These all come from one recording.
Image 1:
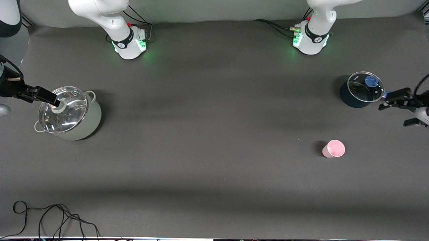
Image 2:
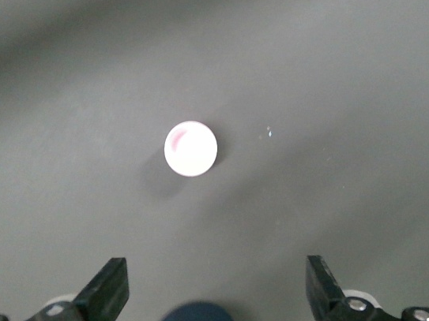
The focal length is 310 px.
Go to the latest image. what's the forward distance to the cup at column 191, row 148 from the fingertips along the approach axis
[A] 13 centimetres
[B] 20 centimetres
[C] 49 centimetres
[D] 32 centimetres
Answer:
D
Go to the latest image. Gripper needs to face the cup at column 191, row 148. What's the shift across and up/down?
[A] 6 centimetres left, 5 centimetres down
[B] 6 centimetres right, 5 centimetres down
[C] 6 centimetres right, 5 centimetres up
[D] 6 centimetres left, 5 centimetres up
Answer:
D
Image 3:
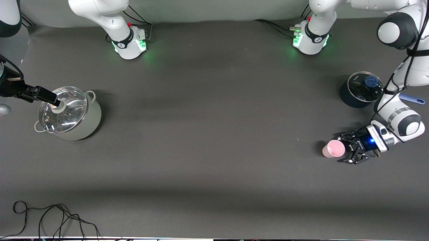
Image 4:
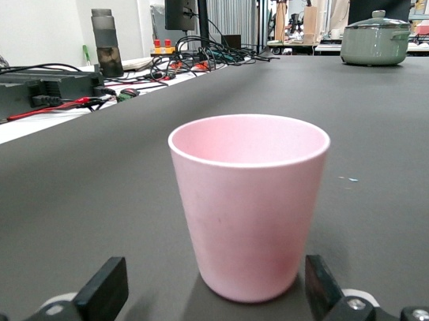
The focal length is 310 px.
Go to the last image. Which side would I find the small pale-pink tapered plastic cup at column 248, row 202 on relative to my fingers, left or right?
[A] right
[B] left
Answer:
A
